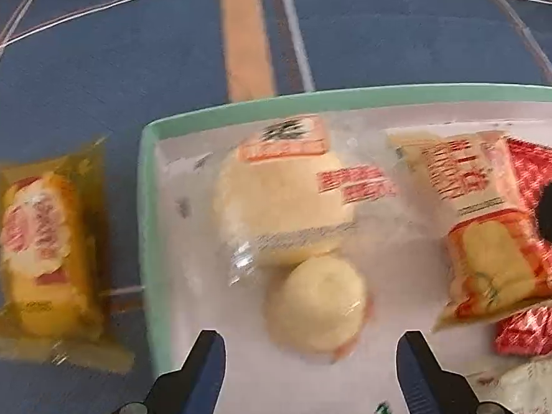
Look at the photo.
In this picture, how far from the camera is the large wrapped bun at pixel (x=279, y=194) in cm? If it isn't there, say None.
About 12.5 cm from the camera.
Locate the green-rimmed white tray with one point. If it isn't there, say None.
(x=152, y=213)
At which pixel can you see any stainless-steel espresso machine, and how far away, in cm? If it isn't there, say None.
None
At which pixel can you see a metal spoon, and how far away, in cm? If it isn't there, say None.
None
Find a small round bun. Give the pixel, then the depth in cm. If it isn't there, say None.
(x=317, y=306), 13.2 cm
